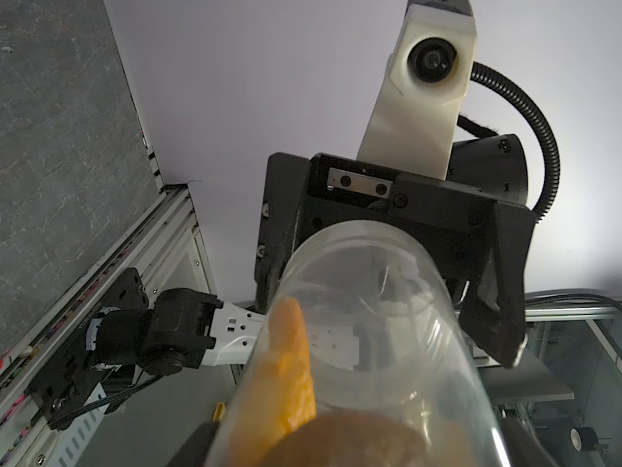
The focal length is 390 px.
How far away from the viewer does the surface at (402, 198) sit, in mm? 178
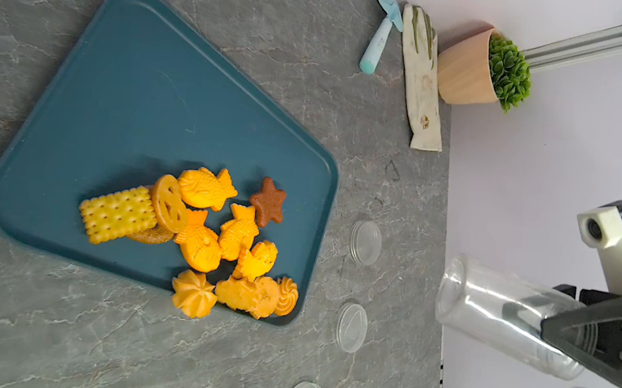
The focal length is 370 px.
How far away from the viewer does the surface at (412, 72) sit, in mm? 679
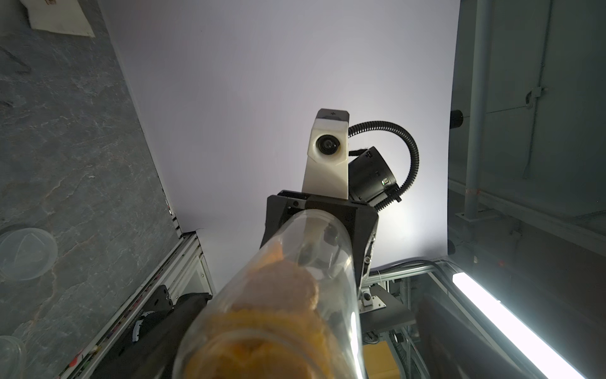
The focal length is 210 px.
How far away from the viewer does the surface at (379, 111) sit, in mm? 668
